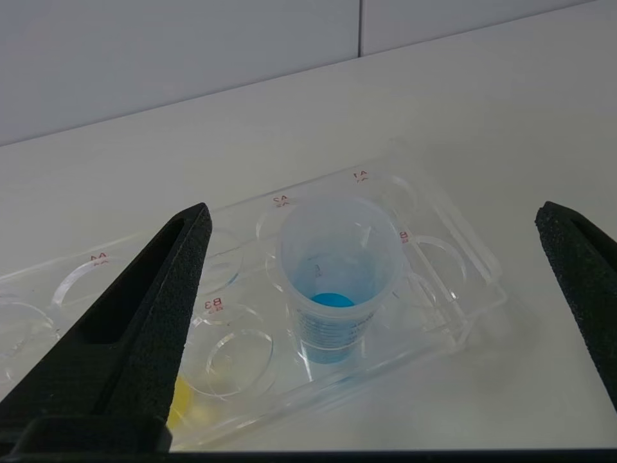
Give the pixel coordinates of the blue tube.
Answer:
(336,283)

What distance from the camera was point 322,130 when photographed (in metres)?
0.315

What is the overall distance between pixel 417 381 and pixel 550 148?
0.668ft

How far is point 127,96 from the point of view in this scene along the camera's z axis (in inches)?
12.85

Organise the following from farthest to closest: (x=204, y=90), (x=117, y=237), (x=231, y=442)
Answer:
(x=204, y=90), (x=117, y=237), (x=231, y=442)

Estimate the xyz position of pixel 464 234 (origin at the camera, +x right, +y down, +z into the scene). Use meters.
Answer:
(0.097, 0.002, 0.250)

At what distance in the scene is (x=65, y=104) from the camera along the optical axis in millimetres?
315

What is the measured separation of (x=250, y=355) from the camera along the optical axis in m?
0.214

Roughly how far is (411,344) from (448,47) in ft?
0.954

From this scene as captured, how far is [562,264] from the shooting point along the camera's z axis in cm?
10.1

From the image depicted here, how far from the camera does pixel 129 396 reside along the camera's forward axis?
74 mm

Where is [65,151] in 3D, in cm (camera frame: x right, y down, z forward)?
(-17.6, -5.9, 31.7)

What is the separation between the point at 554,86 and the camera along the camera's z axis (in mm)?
331

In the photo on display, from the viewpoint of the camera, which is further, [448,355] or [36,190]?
[36,190]

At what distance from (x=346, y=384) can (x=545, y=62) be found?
13.10 inches

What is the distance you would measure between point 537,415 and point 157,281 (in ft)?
0.610

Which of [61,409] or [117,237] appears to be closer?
[61,409]

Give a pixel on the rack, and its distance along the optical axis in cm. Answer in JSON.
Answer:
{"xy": [450, 283], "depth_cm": 23.0}

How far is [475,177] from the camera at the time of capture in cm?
27.8
